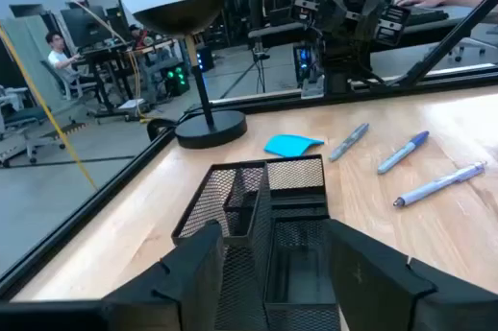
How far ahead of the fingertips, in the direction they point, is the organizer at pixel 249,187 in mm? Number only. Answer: 197
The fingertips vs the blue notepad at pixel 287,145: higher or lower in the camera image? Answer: lower
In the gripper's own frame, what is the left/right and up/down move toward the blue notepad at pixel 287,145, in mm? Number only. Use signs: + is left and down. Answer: [-68, 79]
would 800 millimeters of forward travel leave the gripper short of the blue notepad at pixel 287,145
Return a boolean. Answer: false
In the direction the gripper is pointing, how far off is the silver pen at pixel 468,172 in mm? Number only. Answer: 253
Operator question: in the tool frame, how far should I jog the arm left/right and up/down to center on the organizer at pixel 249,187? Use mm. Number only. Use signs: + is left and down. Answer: [3, 63]
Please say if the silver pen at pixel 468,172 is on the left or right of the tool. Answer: right
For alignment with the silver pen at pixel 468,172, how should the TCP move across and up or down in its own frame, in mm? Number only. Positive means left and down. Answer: [-261, 66]
